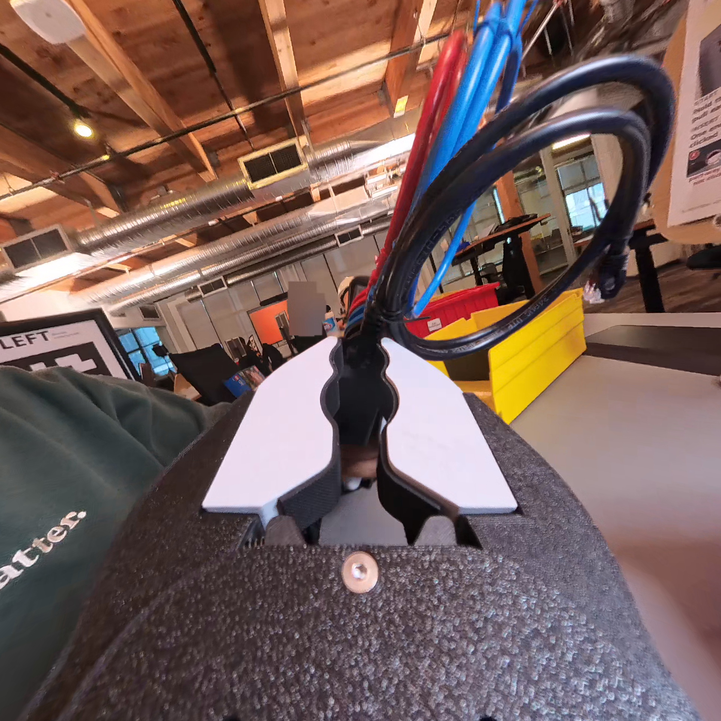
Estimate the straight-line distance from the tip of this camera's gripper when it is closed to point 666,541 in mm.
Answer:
225

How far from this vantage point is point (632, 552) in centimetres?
18.6

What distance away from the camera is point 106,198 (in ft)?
11.439

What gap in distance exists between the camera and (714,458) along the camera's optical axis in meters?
0.228

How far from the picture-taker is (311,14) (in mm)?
2620

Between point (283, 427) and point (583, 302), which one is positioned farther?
point (583, 302)

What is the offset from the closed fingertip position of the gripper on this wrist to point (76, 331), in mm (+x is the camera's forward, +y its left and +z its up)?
(510, 614, 54)

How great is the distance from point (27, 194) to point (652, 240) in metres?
5.376

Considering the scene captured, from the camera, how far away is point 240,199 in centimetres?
350.2

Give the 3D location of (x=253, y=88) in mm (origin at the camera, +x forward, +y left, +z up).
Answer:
(3106, 1097, 2798)

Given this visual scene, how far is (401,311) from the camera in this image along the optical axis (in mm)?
120

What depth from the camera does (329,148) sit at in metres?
3.384

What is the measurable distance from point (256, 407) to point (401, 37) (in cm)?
438.6

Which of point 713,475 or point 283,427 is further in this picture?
point 713,475

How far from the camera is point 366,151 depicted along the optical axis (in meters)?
3.529

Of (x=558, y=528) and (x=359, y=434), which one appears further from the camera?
(x=359, y=434)

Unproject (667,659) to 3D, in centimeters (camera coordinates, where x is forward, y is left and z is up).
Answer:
(13.8, -14.0, -13.6)

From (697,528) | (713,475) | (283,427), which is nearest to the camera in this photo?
(283,427)

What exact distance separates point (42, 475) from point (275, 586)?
309 millimetres

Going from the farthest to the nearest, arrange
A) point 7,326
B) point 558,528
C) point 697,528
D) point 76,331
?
point 76,331 > point 7,326 > point 697,528 > point 558,528

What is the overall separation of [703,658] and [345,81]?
4.745 meters

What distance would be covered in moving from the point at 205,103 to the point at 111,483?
4.139 m

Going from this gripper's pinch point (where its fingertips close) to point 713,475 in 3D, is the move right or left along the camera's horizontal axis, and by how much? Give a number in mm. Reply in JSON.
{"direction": "right", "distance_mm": 251}

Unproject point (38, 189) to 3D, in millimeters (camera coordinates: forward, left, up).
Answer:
(3119, 3324, 1764)

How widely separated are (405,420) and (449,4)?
4693 millimetres

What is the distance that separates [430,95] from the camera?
109mm

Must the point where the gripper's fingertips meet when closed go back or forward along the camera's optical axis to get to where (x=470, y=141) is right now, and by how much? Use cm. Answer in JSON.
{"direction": "back", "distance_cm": 5.6}
